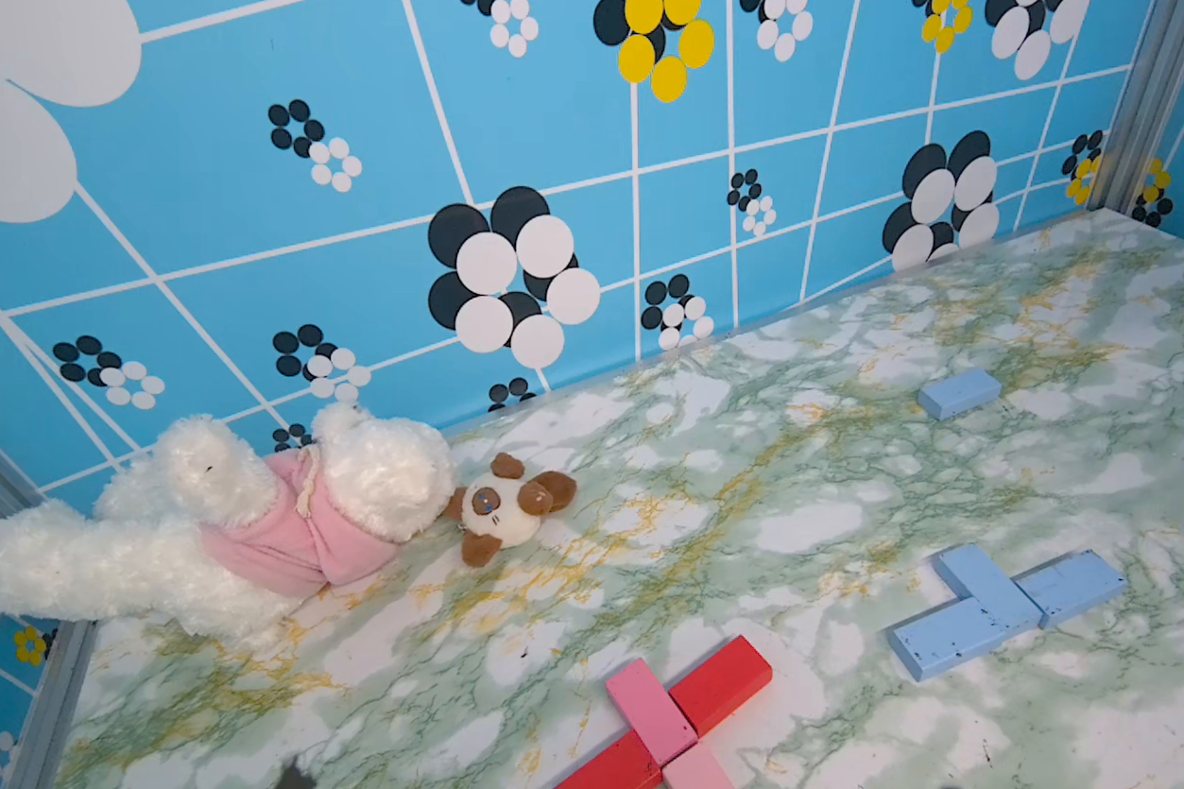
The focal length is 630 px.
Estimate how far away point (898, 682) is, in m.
0.396
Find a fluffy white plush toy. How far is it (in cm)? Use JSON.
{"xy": [217, 534], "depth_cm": 40.4}
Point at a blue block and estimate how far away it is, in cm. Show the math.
Position in the image: (973, 388)
Edge pixels: (923, 407), (997, 381)
Apparent size = √((997 - 923)² + (407 - 381)²) = 78 px
True size ≈ 6.6 cm
Distance = focal length · true size / apparent size = 630 · 6.6 / 78 = 53.3 cm
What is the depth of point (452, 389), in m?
0.655
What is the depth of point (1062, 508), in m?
0.467
